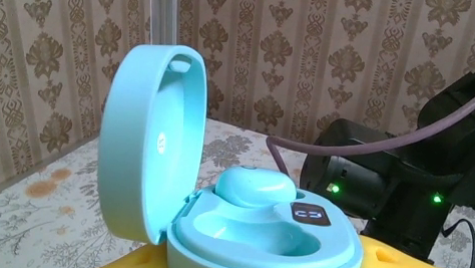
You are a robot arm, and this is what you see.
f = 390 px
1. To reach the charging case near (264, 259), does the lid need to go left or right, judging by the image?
right
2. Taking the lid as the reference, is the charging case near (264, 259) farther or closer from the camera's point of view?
closer
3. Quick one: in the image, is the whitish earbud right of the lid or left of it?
right
